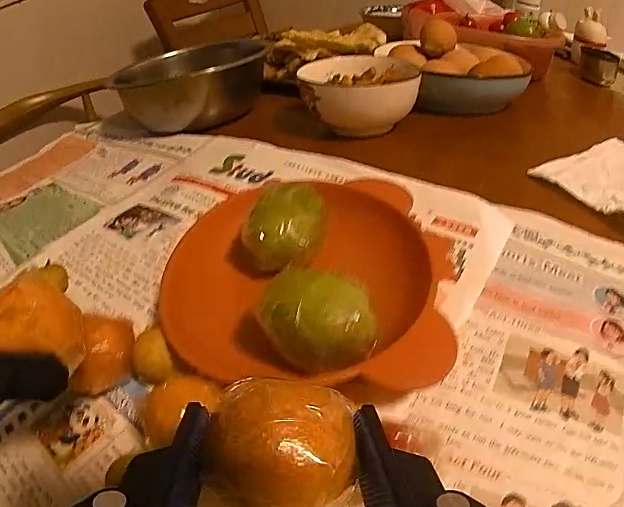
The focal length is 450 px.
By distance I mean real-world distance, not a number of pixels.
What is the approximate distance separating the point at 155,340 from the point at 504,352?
0.162 meters

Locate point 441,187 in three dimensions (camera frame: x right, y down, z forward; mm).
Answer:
(87, -46, 295)

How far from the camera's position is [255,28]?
1.272 meters

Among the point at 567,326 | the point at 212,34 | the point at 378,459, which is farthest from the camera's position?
the point at 212,34

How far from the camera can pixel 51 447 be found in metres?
0.167

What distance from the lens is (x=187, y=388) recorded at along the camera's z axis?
15.1 cm

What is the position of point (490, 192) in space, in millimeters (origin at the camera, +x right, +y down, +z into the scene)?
(133, -48, 315)

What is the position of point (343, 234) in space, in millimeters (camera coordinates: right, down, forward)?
(18, -11, 261)

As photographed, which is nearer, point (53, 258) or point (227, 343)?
point (227, 343)

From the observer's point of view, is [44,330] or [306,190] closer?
[44,330]

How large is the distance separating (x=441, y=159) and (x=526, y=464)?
265mm

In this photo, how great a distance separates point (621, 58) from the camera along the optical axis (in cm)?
72.2

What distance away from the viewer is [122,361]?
18.3cm

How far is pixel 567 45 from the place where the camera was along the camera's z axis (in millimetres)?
699

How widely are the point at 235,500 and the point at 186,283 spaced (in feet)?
0.485

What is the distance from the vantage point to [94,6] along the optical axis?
1012 mm

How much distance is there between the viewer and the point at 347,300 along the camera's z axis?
177 millimetres

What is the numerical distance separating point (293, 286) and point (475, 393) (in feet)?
0.301

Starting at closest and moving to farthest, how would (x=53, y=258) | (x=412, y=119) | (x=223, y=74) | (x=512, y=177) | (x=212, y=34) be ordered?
(x=53, y=258) → (x=512, y=177) → (x=223, y=74) → (x=412, y=119) → (x=212, y=34)

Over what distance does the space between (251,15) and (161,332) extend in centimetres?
131.0

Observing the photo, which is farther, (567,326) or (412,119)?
(412,119)

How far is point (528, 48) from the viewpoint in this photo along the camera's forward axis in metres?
0.495

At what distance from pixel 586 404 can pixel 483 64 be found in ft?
1.305
